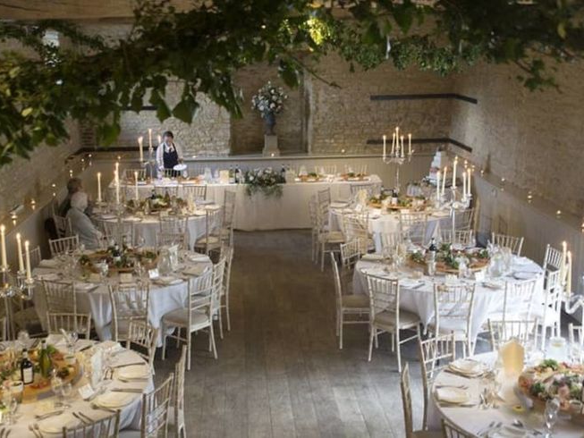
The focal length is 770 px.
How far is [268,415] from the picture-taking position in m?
7.15

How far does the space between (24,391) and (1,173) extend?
19.9 ft

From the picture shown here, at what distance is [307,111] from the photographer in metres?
17.4

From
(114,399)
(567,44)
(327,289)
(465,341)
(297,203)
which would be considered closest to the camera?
(567,44)

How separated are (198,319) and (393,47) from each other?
4.79m

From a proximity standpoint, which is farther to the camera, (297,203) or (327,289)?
(297,203)

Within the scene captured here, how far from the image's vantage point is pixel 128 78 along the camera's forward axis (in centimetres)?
308

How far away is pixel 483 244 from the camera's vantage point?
13.0 m

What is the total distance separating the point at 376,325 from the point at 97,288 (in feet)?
9.70

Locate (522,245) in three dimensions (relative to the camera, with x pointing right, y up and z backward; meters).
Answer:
(3.45, -0.39, -11.55)

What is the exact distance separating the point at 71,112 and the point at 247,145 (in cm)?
1511

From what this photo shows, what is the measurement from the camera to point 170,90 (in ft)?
52.3

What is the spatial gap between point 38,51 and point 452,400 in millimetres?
8236

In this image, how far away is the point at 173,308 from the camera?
8.35 m

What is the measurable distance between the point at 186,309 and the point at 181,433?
1.90 meters

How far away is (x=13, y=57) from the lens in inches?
134

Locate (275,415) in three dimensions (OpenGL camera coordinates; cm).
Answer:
(-15, -182, -715)

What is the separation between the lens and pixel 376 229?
11303 millimetres

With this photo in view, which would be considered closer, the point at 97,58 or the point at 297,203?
the point at 97,58

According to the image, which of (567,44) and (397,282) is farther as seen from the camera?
(397,282)

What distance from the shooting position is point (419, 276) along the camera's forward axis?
327 inches

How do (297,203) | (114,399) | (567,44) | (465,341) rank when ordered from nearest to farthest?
(567,44), (114,399), (465,341), (297,203)

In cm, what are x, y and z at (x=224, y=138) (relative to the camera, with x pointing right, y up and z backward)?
(-148, 176, -1669)
